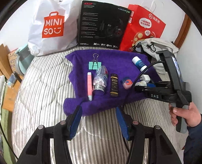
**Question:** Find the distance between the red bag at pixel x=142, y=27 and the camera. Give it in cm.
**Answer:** approximately 26.9 centimetres

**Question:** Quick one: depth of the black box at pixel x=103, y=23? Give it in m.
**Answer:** approximately 0.274 metres

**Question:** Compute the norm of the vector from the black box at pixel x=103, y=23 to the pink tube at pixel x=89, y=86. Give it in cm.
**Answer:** approximately 27.7 centimetres

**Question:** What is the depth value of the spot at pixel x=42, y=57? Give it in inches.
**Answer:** approximately 10.8 inches

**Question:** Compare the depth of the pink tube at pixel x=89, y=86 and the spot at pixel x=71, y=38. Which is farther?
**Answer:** the spot at pixel x=71, y=38

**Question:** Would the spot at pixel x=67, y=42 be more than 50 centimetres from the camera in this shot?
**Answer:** no

